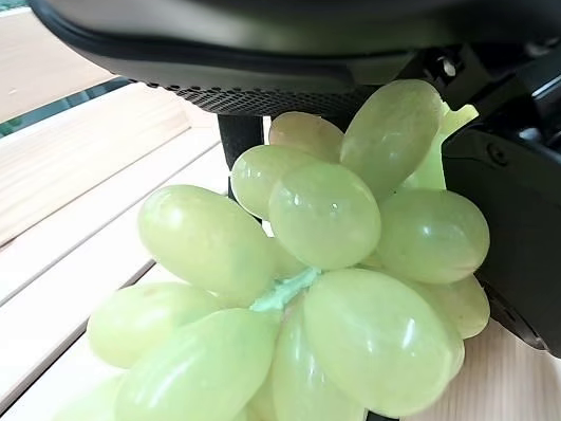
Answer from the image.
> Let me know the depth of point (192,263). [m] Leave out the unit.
0.076
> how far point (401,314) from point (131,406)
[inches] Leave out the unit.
2.1
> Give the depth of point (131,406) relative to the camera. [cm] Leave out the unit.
6.1
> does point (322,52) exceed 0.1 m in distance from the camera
no
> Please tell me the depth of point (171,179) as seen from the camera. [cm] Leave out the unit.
30.6
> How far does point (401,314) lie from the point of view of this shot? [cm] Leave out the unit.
6.0
